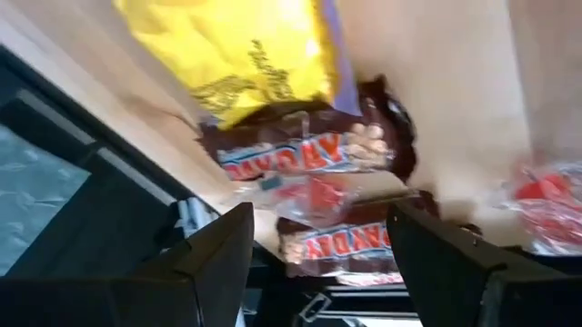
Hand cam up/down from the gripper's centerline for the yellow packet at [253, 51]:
up
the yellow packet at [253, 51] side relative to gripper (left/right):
left
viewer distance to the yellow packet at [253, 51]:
89 mm
